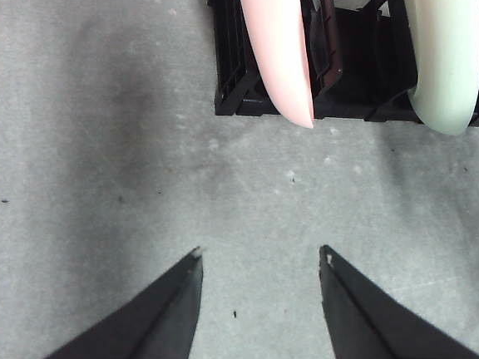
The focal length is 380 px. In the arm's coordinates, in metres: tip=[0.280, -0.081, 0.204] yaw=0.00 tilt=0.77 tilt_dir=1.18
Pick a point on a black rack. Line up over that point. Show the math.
Black rack: at (360, 49)
Going straight down, the gripper lands at: (179, 284)
Offset right in the picture ≈ 0.163 m
Offset up in the picture ≈ 0.232 m
Picture right, in the arm's axes = (cos(yaw), sin(yaw)) = (cos(0.00), sin(0.00)) = (1.000, 0.000)
Picture up, in the arm's axes = (-sin(yaw), cos(yaw)) = (0.000, 1.000)
Move = offset right * picture right + offset up * picture up = 0.163 * (1.000, 0.000) + 0.232 * (0.000, 1.000) = (0.163, 0.232) m
New position = tip + move = (0.280, -0.081) + (0.163, 0.232) = (0.443, 0.151) m
Length of the move = sqrt(0.163^2 + 0.232^2) = 0.284 m
Lined up to begin with (within 0.02 m)? 0.284 >= 0.02, so no
